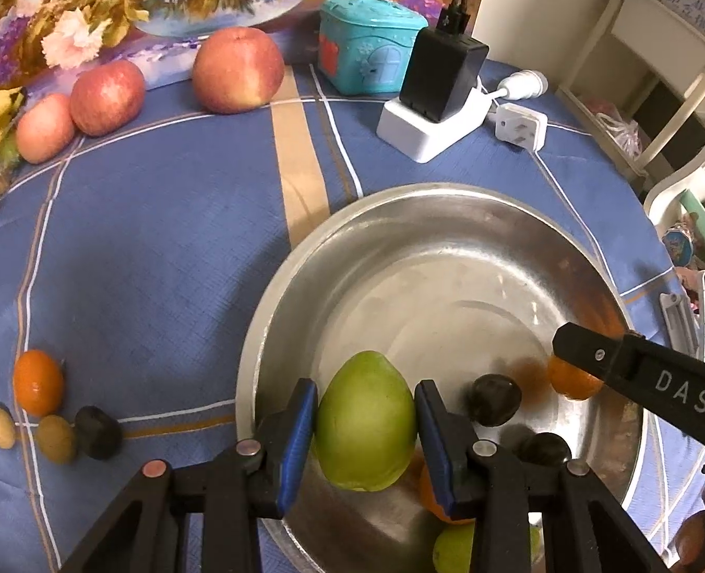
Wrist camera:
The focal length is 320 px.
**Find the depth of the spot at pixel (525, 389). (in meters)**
I'd estimate 0.157 m.

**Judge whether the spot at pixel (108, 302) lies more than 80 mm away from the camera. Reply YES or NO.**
YES

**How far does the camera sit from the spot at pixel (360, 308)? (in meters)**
About 0.162 m from the camera.

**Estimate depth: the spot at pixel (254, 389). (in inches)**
The spot at pixel (254, 389) sits about 4.3 in away.

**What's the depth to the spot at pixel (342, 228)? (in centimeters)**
It's 14.8 cm away.

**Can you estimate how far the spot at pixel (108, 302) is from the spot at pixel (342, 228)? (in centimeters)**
13.8 cm or so.

